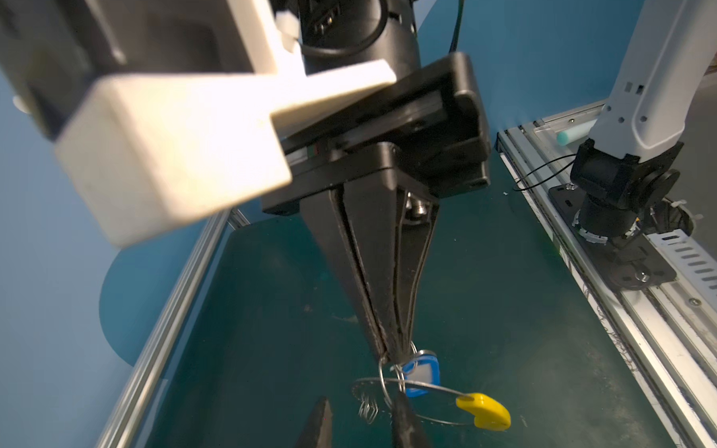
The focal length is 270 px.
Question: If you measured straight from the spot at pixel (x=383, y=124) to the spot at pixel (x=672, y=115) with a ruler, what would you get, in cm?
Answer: 34.5 centimeters

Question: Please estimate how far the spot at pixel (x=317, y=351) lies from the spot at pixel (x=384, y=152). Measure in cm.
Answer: 40.2 centimeters

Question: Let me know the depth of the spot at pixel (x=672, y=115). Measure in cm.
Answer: 27.5 centimeters

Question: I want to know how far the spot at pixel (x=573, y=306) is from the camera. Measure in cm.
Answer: 35.3 centimeters

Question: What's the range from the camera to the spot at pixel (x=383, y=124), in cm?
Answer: 10.8 centimeters

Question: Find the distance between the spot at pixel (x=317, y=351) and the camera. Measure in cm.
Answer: 42.9 centimeters

